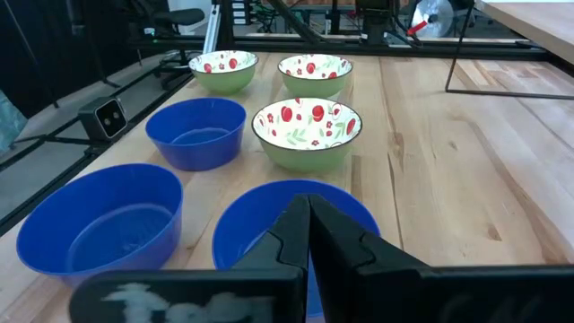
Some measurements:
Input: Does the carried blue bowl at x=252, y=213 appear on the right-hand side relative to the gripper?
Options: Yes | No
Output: No
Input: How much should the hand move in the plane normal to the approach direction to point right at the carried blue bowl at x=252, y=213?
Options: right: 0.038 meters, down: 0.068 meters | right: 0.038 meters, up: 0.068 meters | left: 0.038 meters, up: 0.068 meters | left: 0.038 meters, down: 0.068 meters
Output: left: 0.038 meters, down: 0.068 meters
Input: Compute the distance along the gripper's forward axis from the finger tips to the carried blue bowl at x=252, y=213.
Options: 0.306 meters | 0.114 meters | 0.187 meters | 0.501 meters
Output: 0.114 meters
